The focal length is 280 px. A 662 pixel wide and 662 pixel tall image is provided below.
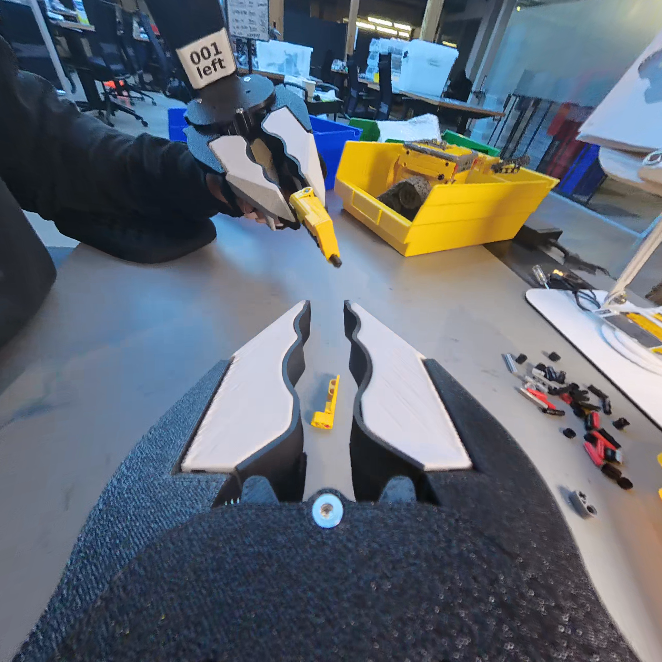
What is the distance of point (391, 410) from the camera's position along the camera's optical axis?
0.077 meters

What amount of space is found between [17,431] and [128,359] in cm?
7.1

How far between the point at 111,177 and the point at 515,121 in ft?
19.942

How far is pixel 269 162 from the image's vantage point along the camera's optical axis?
240 mm

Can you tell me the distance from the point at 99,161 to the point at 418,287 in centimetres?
37.4

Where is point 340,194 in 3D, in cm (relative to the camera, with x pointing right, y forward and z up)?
(1.6, 48.1, 23.6)

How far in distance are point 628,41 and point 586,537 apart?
539.7cm

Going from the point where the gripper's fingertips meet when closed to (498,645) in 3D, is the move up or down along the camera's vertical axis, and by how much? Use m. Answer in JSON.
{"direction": "down", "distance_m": 0.057}

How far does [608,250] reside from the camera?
2.490m

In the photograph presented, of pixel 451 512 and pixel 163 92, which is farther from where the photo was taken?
pixel 163 92

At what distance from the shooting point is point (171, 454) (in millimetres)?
65

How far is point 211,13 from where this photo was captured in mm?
189

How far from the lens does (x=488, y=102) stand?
4.722 m

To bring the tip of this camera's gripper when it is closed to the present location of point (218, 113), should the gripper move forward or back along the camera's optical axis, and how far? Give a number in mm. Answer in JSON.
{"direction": "forward", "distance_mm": 60}

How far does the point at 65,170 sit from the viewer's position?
28.2 centimetres

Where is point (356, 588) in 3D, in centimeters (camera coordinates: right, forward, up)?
(0.4, 4.3, -3.9)

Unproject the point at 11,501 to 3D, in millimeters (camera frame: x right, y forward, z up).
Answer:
(-169, 147, -90)

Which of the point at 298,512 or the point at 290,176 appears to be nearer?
the point at 298,512

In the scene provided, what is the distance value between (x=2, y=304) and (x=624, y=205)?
18.984ft

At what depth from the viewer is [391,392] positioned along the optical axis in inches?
3.22

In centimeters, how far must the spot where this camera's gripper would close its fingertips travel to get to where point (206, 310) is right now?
17.2

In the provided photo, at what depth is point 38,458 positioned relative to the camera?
163 millimetres

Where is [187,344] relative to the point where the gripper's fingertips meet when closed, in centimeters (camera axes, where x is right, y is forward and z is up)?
(-12.4, 8.7, -2.6)

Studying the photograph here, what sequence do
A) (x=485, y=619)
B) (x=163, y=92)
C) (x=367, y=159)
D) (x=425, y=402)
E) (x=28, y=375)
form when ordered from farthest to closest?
(x=163, y=92), (x=367, y=159), (x=28, y=375), (x=425, y=402), (x=485, y=619)

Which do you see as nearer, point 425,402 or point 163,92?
point 425,402

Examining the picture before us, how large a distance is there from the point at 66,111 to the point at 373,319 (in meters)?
0.386

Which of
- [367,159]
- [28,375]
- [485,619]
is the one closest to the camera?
[485,619]
